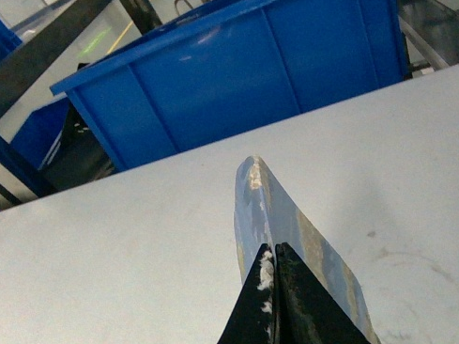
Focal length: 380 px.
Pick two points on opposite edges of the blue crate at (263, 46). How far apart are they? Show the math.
Real size ≈ 44.0 cm
Opposite edges: (77, 109), (394, 3)
Size in pixels = √((394 − 77)² + (109 − 3)²) = 334 px
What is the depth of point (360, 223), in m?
0.298
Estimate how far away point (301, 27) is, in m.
0.436
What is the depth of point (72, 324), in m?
0.354
